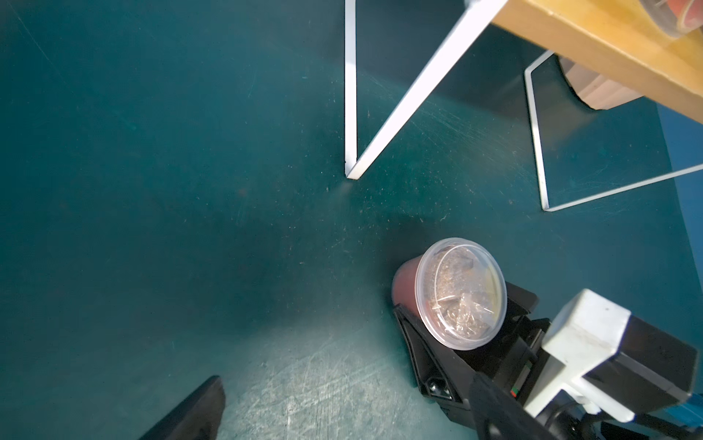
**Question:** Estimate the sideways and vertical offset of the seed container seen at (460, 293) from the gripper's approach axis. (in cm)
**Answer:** 8.5 to the right, 3.0 down

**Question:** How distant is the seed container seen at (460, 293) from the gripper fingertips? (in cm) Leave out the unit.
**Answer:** 12.3

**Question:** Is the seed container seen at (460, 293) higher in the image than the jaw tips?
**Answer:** yes

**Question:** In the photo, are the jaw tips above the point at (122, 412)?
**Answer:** yes

